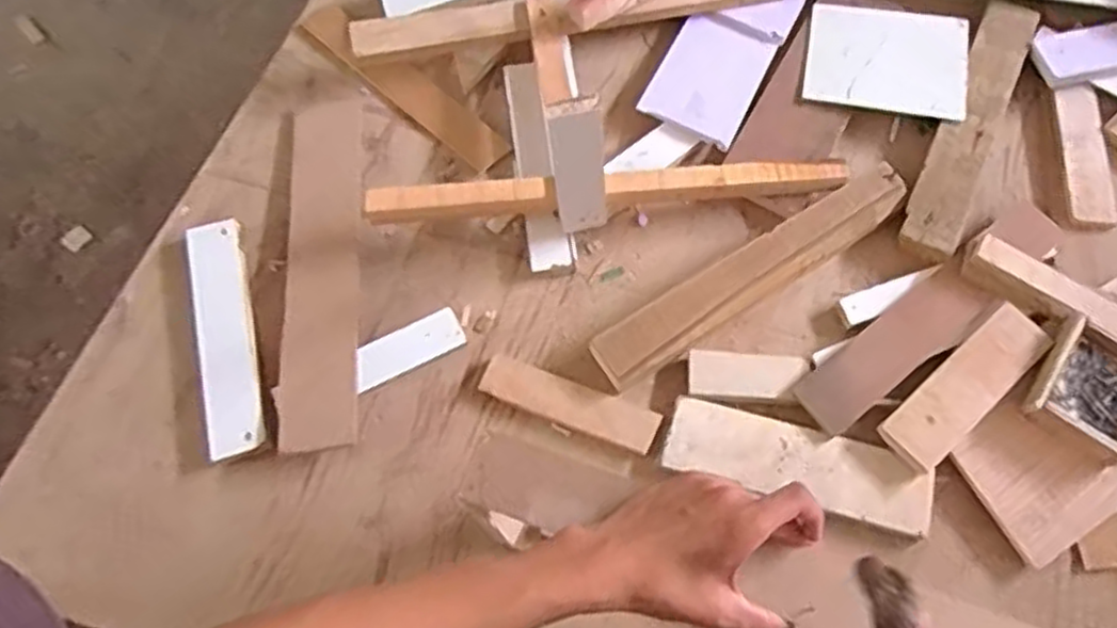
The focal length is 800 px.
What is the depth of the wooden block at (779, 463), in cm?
74.5
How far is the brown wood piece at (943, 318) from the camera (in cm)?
81.0
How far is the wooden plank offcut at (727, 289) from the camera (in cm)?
82.2
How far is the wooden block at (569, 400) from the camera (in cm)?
76.7
